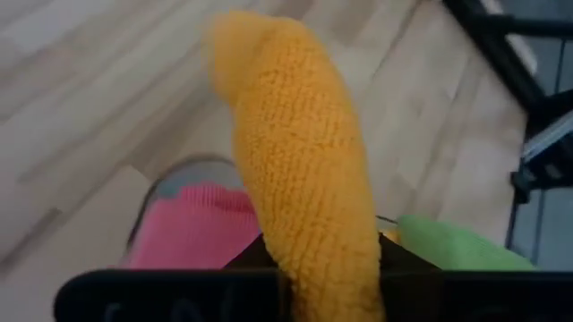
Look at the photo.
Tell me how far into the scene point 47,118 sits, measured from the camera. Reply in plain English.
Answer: I'd estimate 19.9 cm.
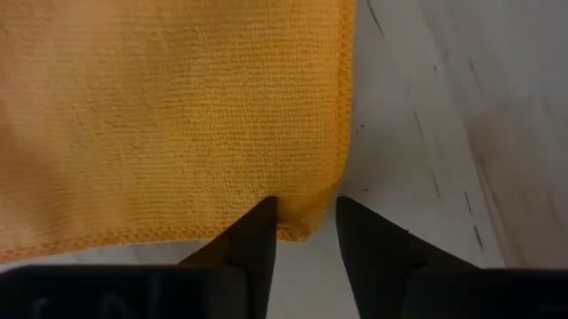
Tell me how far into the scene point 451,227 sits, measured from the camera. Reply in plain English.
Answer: I'd estimate 11.1 cm.
